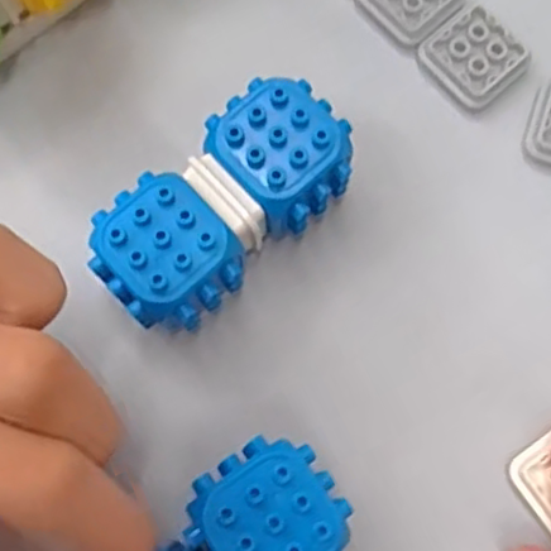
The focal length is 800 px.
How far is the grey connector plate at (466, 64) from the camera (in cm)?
24.8
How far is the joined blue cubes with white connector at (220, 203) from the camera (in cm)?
22.3
